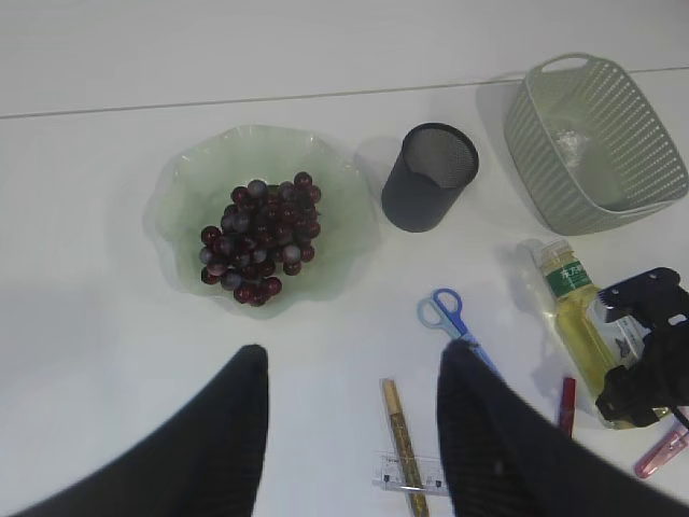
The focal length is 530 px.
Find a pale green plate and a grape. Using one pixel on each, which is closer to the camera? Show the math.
Pale green plate: pixel (192, 198), depth ≈ 56.0 cm
Grape: pixel (209, 234), depth ≈ 48.9 cm
Depths: 48.9 < 56.0
Answer: grape
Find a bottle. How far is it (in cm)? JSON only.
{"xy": [599, 345], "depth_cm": 55.3}
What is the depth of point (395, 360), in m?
0.558
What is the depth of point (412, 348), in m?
0.567
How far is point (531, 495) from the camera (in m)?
0.067
